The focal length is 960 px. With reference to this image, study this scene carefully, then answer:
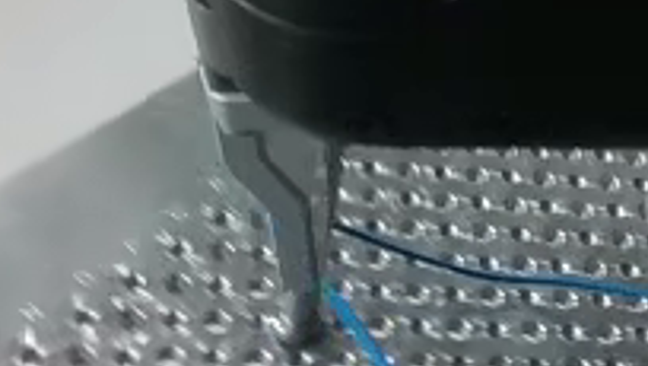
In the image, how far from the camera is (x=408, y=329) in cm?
33.9

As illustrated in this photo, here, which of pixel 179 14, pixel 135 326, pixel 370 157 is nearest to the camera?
pixel 135 326

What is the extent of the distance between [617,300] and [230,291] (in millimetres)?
144

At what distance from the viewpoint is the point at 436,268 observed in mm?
355

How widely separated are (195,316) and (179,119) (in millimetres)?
88

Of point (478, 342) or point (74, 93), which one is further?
point (74, 93)

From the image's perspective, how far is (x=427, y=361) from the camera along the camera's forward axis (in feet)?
1.089

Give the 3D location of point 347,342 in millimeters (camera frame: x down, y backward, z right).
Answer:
(55, -333, 8)

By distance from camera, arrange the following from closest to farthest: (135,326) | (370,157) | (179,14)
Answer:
(135,326)
(370,157)
(179,14)

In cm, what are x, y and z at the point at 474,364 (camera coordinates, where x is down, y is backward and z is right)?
(6.3, -33.3, 5.3)

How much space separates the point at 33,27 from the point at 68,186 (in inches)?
3.45

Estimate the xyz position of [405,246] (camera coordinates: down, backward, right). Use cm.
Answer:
(2.4, -36.0, 3.0)

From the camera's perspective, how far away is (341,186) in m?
0.375

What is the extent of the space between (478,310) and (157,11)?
19.2 centimetres

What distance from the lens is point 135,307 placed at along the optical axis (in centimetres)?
33.5

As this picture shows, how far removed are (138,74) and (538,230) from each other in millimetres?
173

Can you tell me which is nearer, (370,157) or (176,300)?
(176,300)

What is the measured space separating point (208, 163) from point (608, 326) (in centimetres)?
16.3

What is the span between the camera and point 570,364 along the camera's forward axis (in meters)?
0.336

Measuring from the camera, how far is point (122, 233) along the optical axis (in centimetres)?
35.2

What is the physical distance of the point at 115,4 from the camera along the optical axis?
427 mm

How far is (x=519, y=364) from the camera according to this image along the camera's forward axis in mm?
334

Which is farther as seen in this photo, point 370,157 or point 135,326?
point 370,157
